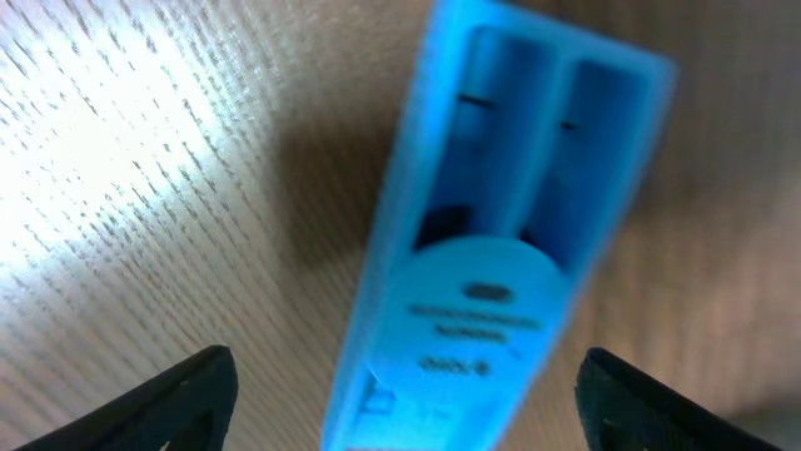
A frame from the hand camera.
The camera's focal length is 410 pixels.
Measured from the fingertips, the blue case @ (502, 251) is 4 cm away.
